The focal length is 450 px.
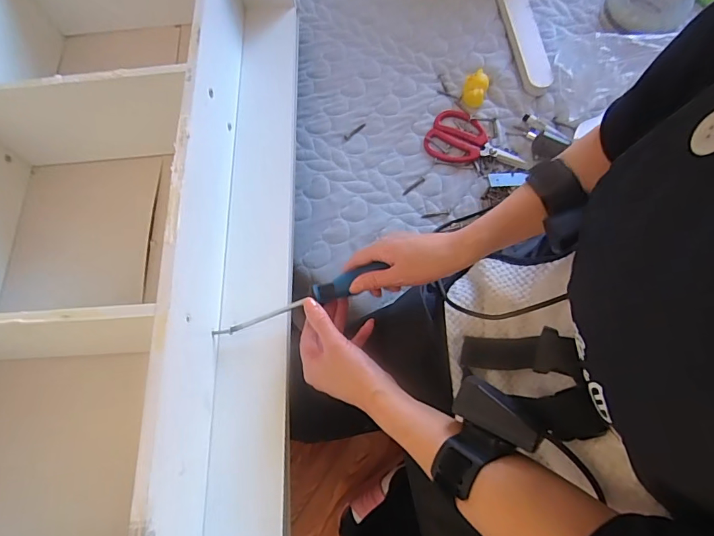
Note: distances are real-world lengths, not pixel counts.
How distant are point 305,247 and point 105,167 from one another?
0.305 metres

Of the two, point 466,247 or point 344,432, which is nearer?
point 466,247

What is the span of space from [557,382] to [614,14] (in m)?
0.651

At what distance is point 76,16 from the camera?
68.8 cm

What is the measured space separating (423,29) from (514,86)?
183mm

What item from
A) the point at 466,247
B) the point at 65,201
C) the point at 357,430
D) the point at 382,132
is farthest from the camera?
the point at 382,132

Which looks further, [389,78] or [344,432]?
[389,78]

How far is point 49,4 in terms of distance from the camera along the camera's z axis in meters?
0.667

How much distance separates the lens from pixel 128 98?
532 mm

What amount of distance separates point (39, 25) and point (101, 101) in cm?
29.2

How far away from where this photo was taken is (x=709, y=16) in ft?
0.971

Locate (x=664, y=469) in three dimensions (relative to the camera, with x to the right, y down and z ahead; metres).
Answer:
(0.160, 0.105, 0.232)

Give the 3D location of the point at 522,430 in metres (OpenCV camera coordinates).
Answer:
(0.126, 0.124, 0.339)

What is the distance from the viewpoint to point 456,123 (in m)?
0.683

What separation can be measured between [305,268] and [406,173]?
0.690ft

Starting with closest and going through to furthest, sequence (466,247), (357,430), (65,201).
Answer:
(466,247), (357,430), (65,201)

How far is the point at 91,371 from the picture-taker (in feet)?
1.782

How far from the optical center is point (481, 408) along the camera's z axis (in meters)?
0.356

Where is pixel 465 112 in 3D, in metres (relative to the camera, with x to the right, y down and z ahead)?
(0.169, -0.241, 0.692)

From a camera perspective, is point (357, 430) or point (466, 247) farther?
point (357, 430)

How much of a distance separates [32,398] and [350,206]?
0.469m

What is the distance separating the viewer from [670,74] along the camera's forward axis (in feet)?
1.054

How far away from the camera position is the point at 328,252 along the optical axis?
2.021ft
